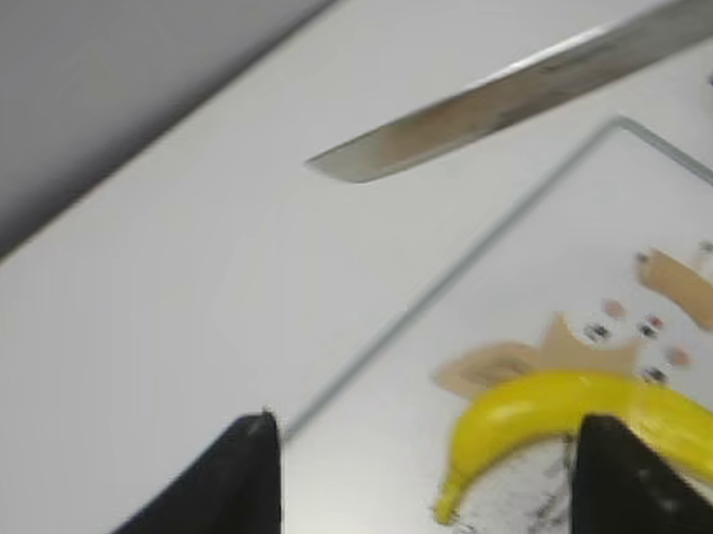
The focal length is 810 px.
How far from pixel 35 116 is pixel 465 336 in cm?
30.0

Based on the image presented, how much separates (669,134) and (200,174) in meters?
0.308

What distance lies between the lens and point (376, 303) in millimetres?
491

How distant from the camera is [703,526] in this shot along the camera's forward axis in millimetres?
84

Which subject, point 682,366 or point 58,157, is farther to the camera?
point 58,157

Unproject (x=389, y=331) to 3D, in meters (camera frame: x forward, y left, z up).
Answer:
(0.481, -0.020, -0.038)

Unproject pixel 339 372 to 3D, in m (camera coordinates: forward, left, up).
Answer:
(0.477, 0.010, -0.062)

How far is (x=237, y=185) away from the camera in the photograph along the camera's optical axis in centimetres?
55.0

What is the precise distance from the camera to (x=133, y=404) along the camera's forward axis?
49.6 centimetres

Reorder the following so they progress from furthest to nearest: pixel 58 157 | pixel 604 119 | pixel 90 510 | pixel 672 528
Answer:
pixel 58 157 → pixel 604 119 → pixel 90 510 → pixel 672 528

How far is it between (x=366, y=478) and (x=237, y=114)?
0.895 feet

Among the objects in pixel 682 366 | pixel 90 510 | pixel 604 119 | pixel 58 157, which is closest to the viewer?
pixel 682 366

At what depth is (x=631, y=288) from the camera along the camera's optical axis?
1.509ft

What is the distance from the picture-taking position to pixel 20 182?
545 mm

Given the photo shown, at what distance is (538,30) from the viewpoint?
0.555 metres

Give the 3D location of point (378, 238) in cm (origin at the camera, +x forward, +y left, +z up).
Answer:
(51.0, -1.4, 1.8)

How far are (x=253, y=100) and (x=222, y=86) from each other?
4.9 cm

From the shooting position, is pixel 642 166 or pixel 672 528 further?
pixel 642 166

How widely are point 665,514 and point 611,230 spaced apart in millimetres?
413

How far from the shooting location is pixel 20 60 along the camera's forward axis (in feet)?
1.613

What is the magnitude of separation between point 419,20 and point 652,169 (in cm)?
20.1

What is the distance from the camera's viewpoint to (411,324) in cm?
47.9
